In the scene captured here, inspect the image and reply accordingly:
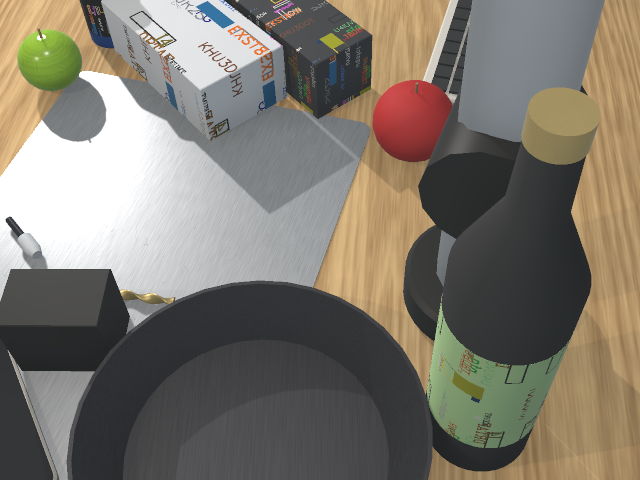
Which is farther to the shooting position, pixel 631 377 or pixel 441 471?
pixel 631 377

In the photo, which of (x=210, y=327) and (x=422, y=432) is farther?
(x=210, y=327)

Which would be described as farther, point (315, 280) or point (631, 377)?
point (315, 280)

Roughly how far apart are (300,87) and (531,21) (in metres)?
0.39

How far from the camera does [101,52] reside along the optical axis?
2.767 feet

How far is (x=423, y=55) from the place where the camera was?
824 mm

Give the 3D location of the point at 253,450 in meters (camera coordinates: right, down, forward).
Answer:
(-0.047, 0.148, 0.559)

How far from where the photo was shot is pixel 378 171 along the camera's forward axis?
726 mm

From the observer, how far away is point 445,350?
1.527ft

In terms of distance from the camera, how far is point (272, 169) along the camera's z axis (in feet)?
2.40

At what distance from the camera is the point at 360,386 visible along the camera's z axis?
1.927ft

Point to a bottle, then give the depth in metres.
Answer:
[513,293], 0.395 metres

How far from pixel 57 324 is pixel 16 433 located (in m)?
0.09

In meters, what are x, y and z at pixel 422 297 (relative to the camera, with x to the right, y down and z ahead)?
(0.077, 0.043, 0.598)

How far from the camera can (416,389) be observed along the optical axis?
541 millimetres

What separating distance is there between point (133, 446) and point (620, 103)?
54.8 cm

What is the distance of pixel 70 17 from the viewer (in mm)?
883

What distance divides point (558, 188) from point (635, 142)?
434 mm
